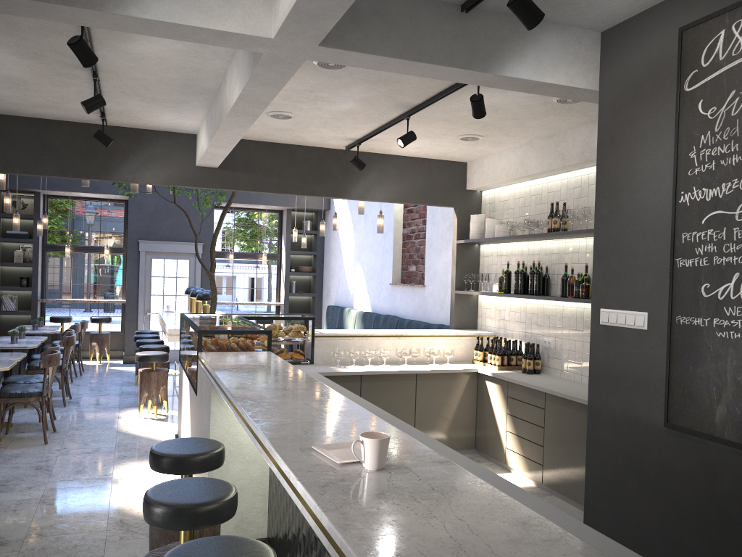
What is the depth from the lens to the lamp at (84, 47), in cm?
322.4
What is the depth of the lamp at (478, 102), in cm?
400.5
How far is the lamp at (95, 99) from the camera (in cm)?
424.8
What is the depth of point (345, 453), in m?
1.909
